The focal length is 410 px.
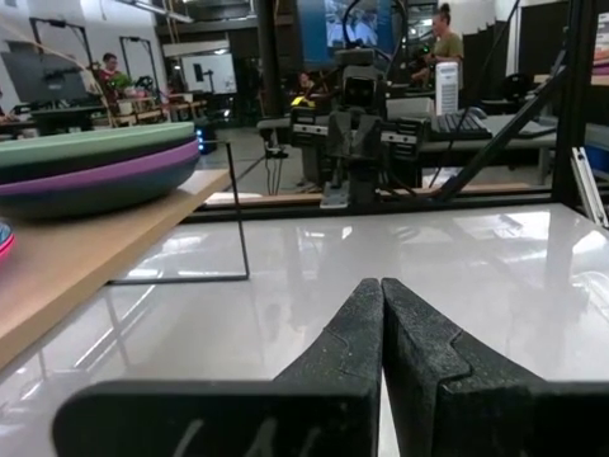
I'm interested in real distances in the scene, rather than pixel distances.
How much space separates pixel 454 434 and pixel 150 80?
4773 mm

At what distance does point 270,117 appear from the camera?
43.93 inches

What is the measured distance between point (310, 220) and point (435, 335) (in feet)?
2.23

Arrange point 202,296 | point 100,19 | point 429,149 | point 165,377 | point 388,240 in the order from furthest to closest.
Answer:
point 100,19
point 429,149
point 388,240
point 202,296
point 165,377

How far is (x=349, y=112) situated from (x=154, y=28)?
14.511 ft

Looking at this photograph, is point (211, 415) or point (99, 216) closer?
point (211, 415)

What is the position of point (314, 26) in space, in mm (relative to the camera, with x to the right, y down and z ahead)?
(26, -510, 1039)

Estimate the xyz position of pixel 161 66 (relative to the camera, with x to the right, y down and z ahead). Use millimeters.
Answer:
(-1439, -1643, 4327)

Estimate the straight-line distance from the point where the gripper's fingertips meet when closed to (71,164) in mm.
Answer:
280

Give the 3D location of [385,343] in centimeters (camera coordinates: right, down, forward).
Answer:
(1.7, 2.5, 8.6)

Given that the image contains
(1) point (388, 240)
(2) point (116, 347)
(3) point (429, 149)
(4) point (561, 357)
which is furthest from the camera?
(3) point (429, 149)

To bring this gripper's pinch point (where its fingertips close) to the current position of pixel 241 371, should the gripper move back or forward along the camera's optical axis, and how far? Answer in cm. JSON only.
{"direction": "forward", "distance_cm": 26.5}

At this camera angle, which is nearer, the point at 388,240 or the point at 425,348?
the point at 425,348

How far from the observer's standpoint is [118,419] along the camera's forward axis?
0.04 metres

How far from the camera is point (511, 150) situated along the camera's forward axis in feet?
3.20

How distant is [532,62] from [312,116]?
3495 mm

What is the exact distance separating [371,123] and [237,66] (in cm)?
424.1

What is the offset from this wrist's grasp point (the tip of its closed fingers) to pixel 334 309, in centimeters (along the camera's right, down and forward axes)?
(1.3, 6.9, 34.7)

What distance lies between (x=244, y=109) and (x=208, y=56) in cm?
62.1

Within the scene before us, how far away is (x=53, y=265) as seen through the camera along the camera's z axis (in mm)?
271

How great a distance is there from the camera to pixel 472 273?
0.49 m

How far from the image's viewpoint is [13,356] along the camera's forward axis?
0.20 metres

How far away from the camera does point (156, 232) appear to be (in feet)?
1.09

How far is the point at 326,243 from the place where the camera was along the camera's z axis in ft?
2.10

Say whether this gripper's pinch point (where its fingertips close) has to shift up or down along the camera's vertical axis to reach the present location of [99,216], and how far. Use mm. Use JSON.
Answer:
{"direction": "up", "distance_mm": 30}

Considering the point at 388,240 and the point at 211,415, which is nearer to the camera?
the point at 211,415

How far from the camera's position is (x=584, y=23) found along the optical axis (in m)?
0.62
